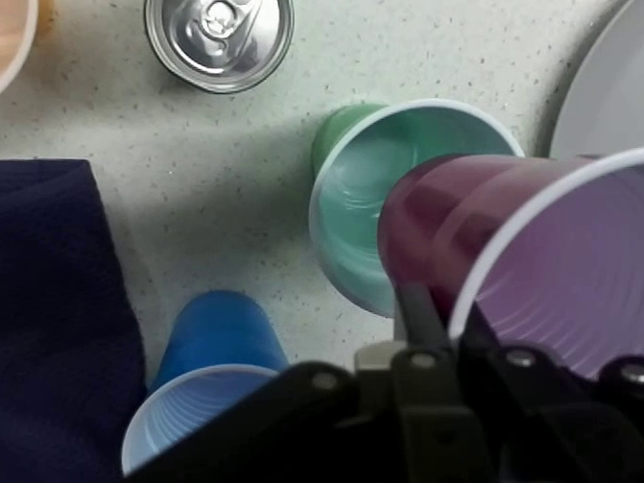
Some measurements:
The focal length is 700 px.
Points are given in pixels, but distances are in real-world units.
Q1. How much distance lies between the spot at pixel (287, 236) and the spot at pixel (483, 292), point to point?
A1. Approximately 15 centimetres

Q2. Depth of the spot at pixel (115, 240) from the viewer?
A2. Approximately 38 centimetres

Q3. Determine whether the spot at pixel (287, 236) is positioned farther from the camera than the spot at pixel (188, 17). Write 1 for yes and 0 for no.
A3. 1

